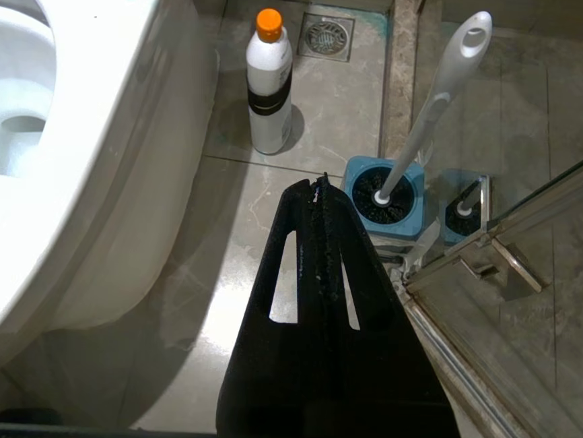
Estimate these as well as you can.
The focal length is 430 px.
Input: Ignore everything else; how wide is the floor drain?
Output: about 10.0 cm
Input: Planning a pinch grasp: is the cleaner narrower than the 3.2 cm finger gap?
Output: no
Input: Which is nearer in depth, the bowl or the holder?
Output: the bowl
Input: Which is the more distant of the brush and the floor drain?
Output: the floor drain
